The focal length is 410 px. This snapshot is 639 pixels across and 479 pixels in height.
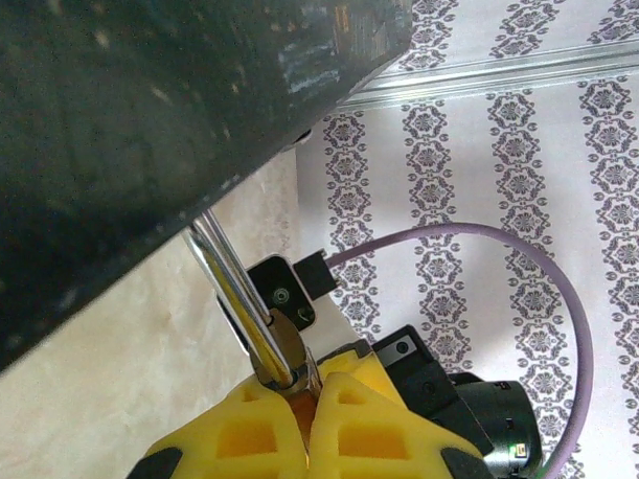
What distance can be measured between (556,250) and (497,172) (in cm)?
14.8

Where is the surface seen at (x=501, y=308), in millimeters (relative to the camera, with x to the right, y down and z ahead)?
(275, 104, 625)

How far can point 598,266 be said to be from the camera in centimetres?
61.1

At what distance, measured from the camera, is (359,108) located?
2.307 ft

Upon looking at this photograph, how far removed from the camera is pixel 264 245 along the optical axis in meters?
0.42

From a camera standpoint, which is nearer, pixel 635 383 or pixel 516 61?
pixel 635 383

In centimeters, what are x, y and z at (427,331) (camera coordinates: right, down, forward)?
(16.6, 14.1, 63.7)

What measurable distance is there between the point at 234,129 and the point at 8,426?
0.13m

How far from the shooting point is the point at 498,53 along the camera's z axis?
2.065ft

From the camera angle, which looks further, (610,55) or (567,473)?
(610,55)

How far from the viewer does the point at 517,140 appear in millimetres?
656

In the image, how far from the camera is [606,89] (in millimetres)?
645

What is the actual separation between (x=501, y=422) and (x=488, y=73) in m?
0.58

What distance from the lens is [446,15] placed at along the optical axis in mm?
539

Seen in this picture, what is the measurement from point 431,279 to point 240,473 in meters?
0.62

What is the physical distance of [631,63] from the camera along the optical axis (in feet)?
2.06

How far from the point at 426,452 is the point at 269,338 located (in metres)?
0.04

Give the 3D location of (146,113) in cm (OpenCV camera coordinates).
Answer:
(-1.8, -1.3, 4.3)

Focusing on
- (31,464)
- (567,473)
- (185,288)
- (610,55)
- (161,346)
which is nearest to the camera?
(31,464)

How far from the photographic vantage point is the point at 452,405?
0.18 meters

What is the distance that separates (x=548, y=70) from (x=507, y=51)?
0.249ft

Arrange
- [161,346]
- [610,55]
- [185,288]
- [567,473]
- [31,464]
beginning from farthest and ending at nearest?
1. [610,55]
2. [567,473]
3. [185,288]
4. [161,346]
5. [31,464]
